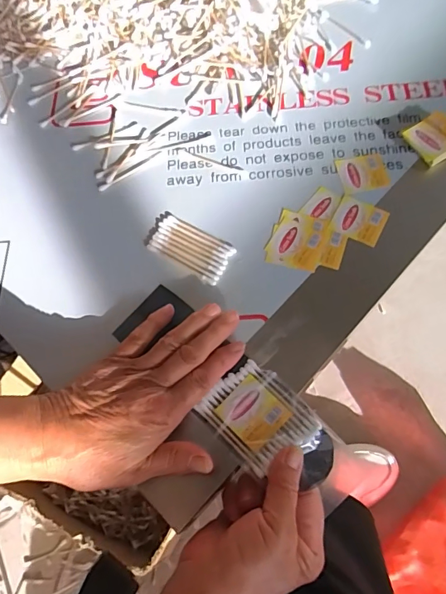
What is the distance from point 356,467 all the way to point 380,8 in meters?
0.63

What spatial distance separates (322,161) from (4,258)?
31.4 cm

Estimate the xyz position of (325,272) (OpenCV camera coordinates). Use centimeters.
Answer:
(8.8, -2.1, 36.1)

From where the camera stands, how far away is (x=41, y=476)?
270 mm

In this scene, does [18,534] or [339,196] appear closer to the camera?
[339,196]

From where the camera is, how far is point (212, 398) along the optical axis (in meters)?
0.32

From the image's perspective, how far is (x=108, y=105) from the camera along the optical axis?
450 millimetres

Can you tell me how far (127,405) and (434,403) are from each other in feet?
2.13

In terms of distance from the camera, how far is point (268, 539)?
9.93 inches

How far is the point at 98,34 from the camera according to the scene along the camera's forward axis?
1.549 ft

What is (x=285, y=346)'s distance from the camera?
0.34 meters

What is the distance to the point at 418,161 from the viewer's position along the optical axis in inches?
15.63

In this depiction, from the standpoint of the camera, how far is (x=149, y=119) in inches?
17.28

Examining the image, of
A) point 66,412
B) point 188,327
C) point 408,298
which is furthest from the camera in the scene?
point 408,298

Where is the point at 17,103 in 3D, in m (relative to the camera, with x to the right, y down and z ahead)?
(-0.224, -0.211, 0.459)

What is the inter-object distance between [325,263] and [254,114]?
0.601ft

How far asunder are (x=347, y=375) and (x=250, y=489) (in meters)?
0.53

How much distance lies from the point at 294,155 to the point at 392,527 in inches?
23.30

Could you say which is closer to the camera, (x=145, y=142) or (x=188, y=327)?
(x=188, y=327)

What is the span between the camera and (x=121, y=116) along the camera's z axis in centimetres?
44.5

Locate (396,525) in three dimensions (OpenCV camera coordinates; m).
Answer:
(0.272, 0.358, 0.662)

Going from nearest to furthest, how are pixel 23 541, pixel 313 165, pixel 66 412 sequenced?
pixel 66 412
pixel 313 165
pixel 23 541

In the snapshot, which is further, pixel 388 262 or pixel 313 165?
pixel 313 165
